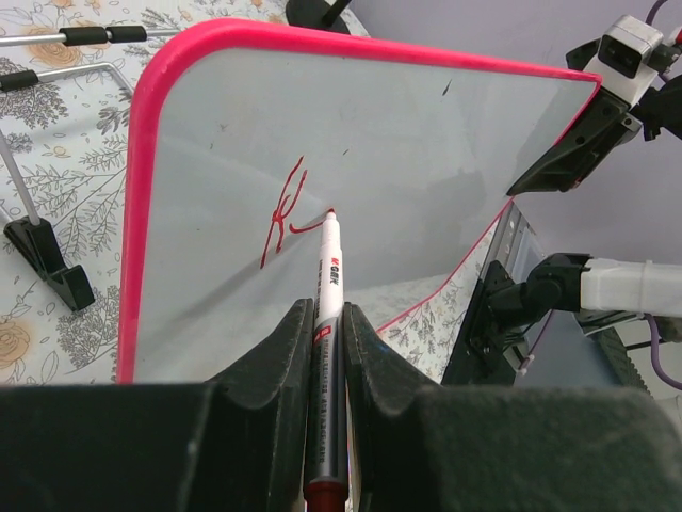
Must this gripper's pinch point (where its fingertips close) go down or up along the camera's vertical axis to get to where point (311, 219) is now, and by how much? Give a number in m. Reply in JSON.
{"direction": "up", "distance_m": 0.037}

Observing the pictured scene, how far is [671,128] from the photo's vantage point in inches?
16.46

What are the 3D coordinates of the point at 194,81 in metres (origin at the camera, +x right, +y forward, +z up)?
(-0.033, 0.100, 0.043)

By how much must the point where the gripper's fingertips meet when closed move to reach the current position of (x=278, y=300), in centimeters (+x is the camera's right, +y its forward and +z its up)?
(-2.9, 8.6, -0.5)

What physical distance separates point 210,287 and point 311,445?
0.334 feet

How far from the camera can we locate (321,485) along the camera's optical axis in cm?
8.5

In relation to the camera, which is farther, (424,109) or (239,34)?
(424,109)

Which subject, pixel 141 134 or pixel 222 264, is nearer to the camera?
pixel 141 134

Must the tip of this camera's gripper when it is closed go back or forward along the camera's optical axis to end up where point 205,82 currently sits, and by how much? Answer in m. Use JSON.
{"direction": "back", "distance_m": 0.048}

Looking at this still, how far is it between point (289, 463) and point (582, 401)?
46mm

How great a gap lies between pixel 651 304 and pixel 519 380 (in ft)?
0.718

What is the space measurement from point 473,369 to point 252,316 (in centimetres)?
43.2

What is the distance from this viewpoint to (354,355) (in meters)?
0.093

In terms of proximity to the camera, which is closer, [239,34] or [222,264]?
[239,34]

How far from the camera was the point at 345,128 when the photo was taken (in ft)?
0.512

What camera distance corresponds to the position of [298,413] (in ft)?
0.264

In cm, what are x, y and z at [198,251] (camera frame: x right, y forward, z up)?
(-4.9, 15.4, 0.3)

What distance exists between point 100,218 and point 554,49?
0.691 meters

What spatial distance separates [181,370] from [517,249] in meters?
0.718

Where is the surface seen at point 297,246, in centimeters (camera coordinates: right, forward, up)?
(-1.7, 20.5, 0.6)

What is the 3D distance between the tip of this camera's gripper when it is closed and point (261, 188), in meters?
0.050

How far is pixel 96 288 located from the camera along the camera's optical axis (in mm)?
308

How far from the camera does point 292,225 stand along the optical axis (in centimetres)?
18.6

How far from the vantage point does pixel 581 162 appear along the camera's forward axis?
0.426 m

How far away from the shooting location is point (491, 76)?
0.206 metres

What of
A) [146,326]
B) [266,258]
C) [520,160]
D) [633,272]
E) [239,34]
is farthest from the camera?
[633,272]

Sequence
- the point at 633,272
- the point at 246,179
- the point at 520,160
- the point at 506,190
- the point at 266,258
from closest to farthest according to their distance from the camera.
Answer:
the point at 246,179, the point at 266,258, the point at 520,160, the point at 506,190, the point at 633,272
